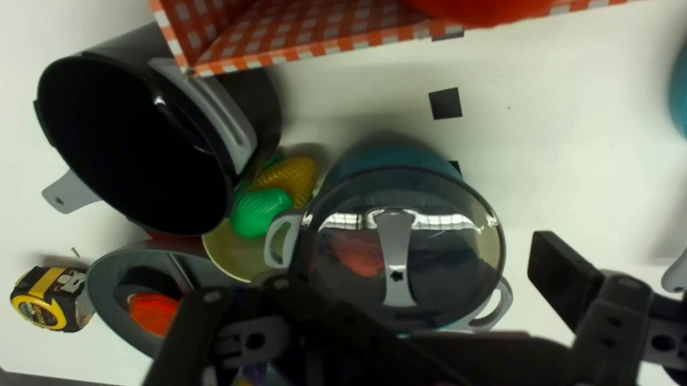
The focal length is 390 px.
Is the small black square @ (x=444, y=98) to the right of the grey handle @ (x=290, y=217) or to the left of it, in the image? right
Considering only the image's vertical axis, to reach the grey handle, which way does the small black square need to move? down
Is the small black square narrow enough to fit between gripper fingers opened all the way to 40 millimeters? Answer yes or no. Yes.
